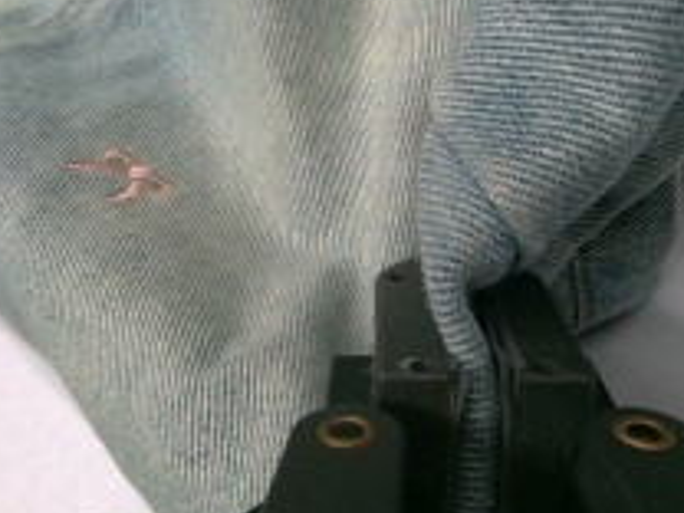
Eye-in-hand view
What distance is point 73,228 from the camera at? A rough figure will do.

5 inches

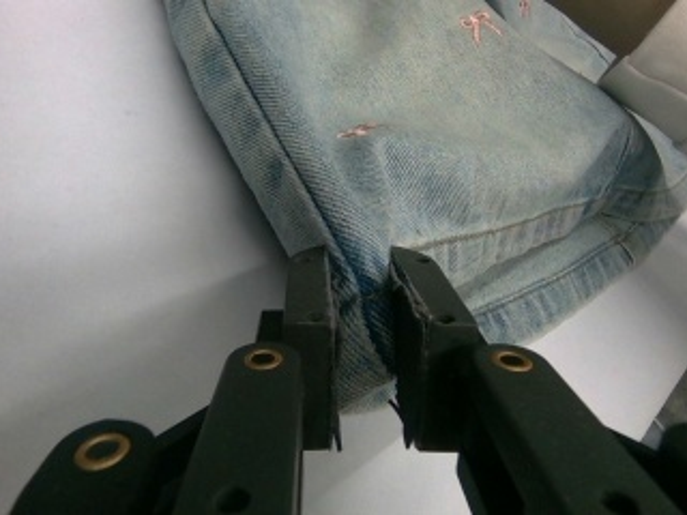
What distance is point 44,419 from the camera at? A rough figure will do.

4 inches

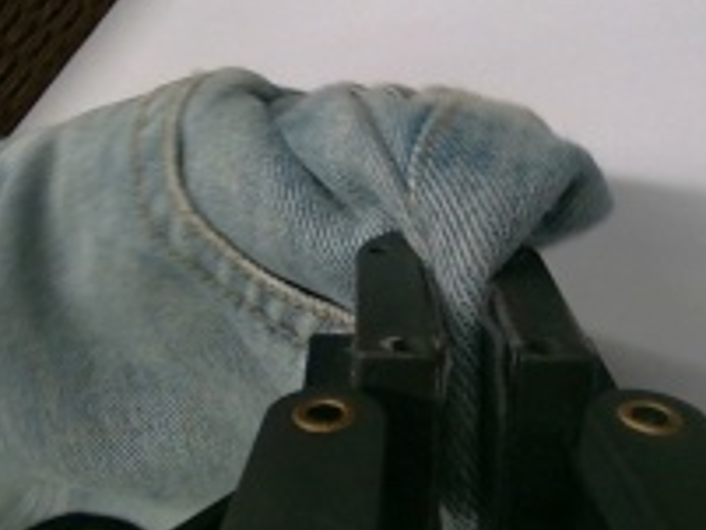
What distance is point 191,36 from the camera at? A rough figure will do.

15 inches

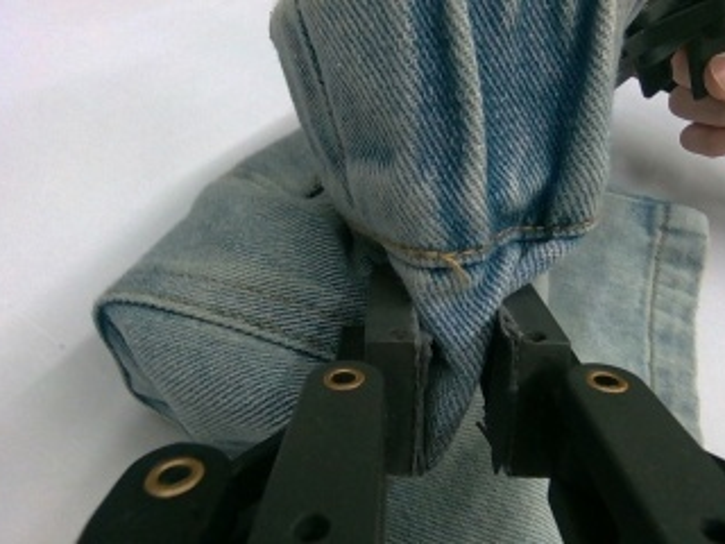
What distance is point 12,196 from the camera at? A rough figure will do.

7 inches

